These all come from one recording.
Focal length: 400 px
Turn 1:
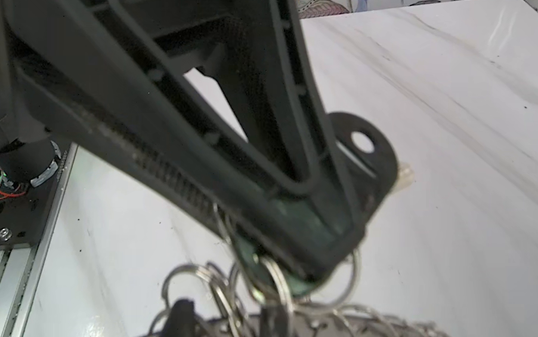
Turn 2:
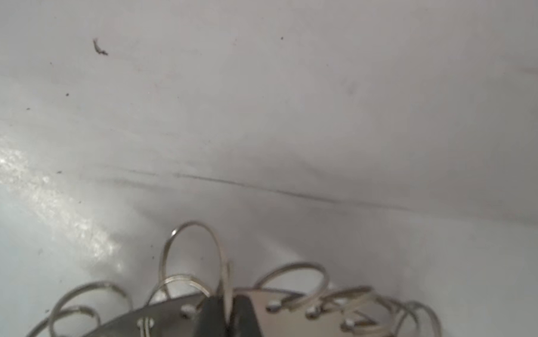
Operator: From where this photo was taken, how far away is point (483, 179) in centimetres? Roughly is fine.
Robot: 15
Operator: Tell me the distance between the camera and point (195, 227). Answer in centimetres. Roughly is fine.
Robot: 15
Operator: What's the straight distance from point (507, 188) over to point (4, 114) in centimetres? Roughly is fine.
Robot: 18
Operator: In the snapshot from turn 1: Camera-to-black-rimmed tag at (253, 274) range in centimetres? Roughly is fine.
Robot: 8
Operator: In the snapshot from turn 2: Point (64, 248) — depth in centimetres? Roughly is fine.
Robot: 15
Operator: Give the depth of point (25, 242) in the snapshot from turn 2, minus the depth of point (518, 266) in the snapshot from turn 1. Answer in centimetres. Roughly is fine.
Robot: -27
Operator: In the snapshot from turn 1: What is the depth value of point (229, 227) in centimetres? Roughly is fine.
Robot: 8
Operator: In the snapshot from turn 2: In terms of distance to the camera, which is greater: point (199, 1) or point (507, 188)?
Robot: point (507, 188)
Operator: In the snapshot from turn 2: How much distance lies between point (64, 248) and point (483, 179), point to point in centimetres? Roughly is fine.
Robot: 15
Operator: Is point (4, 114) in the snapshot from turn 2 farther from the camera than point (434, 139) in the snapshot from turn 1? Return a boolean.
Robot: False
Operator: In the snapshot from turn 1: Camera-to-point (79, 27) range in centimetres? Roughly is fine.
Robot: 6
